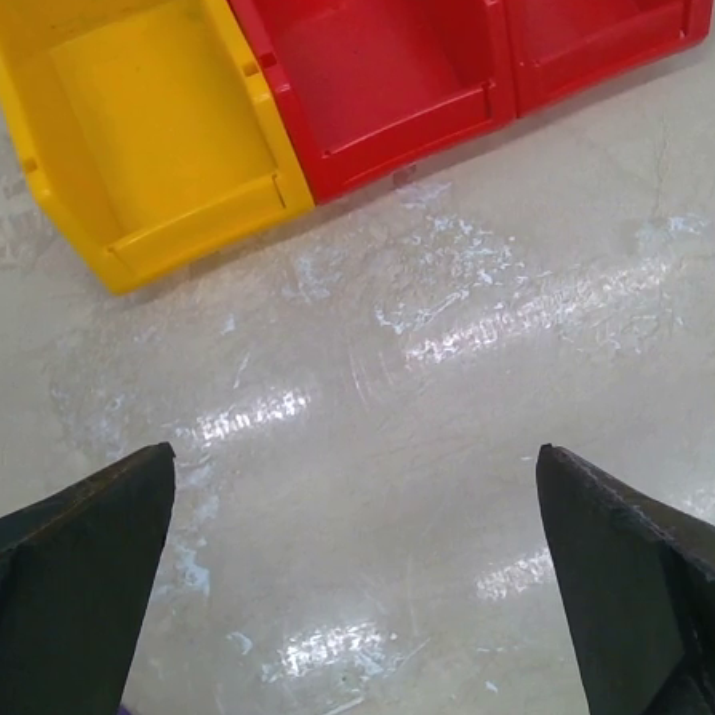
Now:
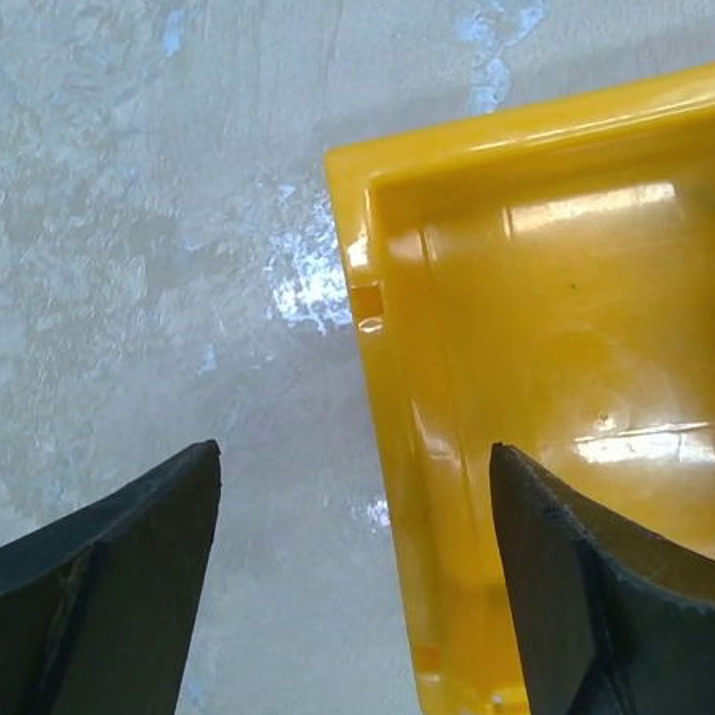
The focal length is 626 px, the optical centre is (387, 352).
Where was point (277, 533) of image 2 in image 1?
[273, 441]
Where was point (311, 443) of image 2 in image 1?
[298, 375]
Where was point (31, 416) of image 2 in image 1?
[90, 371]
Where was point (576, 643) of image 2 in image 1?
on the gripper
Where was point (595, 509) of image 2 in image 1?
on the gripper
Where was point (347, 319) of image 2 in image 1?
[323, 294]
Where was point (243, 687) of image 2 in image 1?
[243, 566]
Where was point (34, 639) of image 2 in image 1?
on the gripper
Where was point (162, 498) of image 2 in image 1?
on the gripper
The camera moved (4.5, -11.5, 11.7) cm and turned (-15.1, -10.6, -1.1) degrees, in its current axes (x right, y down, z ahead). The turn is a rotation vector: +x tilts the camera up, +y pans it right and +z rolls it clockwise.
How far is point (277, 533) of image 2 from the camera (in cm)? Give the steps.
In image 1: (273, 441)
Lens distortion: small
With the camera's turn undone = (273, 441) rotated by (15.1, 10.6, 1.1) degrees = (391, 273)
Shift in y = 273 − 533 = -260 px
Pixels from centre = 273 − 352 = -79 px
Depth = (focal length × move down − pixels from centre × move ahead) ÷ shift = (626 × (-11.5) − (-79) × 11.7) ÷ (-260) = (-7199 − (-924.3)) ÷ (-260) = -6274.7 ÷ (-260) = 24.1 cm
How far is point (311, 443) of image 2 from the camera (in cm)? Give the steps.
In image 1: (298, 375)
Lens distortion: small
With the camera's turn undone = (298, 375) rotated by (15.1, 10.6, 1.1) degrees = (415, 207)
Shift in y = 207 − 443 = -236 px
Pixels from centre = 207 − 352 = -145 px
Depth = (focal length × move down − pixels from centre × move ahead) ÷ shift = (626 × (-11.5) − (-145) × 11.7) ÷ (-236) = (-7199 − (-1696.5)) ÷ (-236) = -5502.5 ÷ (-236) = 23.3 cm
